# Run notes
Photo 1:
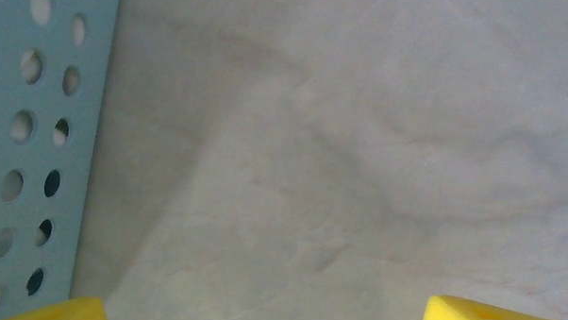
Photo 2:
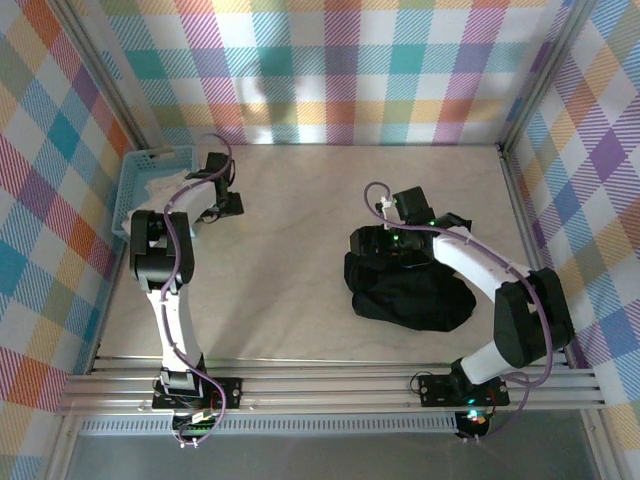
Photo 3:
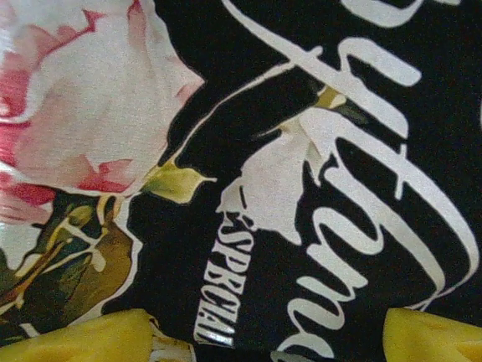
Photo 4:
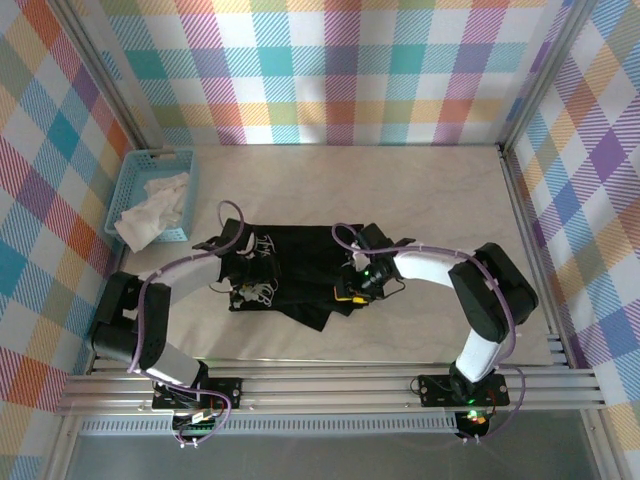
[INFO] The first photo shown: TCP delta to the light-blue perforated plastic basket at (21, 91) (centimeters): 7 left; 5 up; 3 forward
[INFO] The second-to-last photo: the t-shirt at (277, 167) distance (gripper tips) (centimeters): 5
